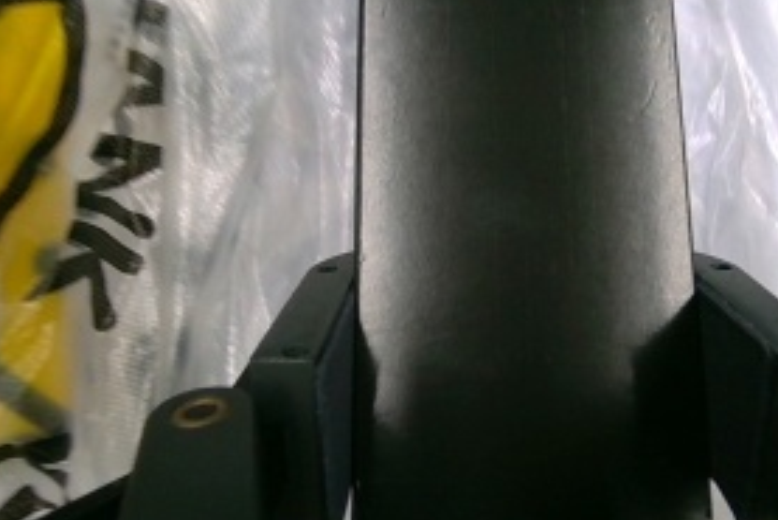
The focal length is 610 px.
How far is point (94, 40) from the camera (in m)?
0.145
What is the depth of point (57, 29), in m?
0.139
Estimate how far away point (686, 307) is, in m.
0.077
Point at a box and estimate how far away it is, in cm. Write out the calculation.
Location: (521, 170)
Edge pixels: (360, 252), (692, 252)
Apparent size = 692 - 360 = 332 px
True size ≈ 4.2 cm
Distance from the camera = focal length · true size / apparent size = 610 · 4.2 / 332 = 7.7 cm
